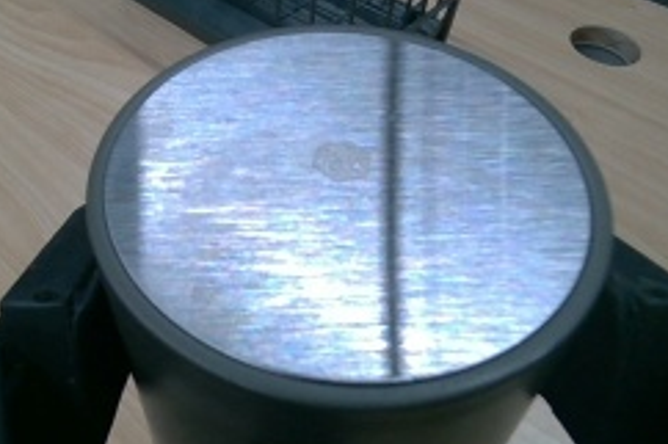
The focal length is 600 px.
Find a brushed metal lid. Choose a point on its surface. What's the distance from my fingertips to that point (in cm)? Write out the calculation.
Where the fingertips would meet: pixel (308, 233), depth: about 11.2 cm
Brushed metal lid: pixel (346, 191), depth: about 7.0 cm
Forward = object depth - fingertip depth = 7.0 - 11.2 = -4.2 cm
Right of the fingertips: about 0.1 cm
Down from the fingertips: about -0.8 cm
Straight-line distance = sqrt(forward^2 + right^2 + down^2) = sqrt((-4.2)^2 + 0.1^2 + (-0.8)^2) = 4.3 cm
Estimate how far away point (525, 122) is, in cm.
7.8
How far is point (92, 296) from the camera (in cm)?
7.4
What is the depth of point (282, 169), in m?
0.073
